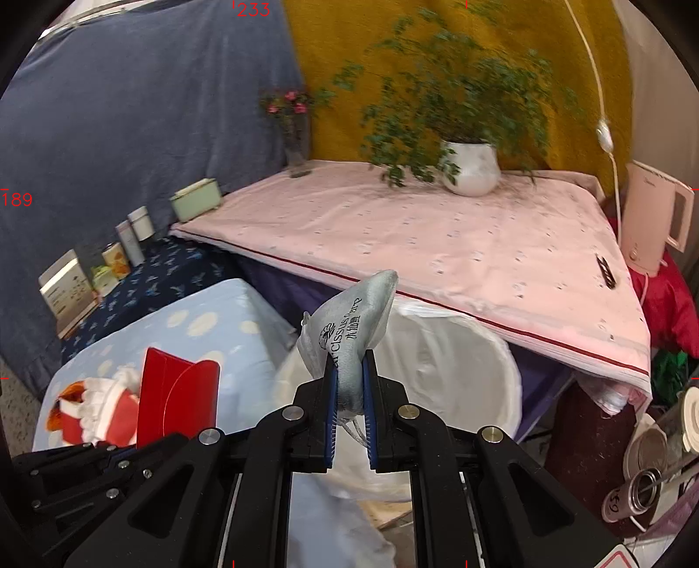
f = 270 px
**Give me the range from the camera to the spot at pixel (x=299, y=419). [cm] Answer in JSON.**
{"value_cm": 7.5}

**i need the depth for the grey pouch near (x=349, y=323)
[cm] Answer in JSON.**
{"value_cm": 11.9}

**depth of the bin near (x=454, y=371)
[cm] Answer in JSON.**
{"value_cm": 34.7}

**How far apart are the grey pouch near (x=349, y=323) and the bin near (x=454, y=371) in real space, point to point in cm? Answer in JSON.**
{"value_cm": 28.6}

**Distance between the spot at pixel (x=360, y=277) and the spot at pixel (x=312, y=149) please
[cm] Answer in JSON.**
{"value_cm": 102.1}

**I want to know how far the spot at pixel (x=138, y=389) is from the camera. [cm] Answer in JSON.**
{"value_cm": 27.4}

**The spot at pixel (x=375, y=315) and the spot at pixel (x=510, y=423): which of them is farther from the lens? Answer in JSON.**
{"value": "spot at pixel (x=510, y=423)"}

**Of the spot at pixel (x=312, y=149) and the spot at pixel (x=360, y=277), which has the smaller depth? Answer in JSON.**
{"value": "spot at pixel (x=360, y=277)"}

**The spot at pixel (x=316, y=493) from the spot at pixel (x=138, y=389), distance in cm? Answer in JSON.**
{"value_cm": 28.1}

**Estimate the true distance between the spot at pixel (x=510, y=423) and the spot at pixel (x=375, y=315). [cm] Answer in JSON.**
{"value_cm": 17.7}

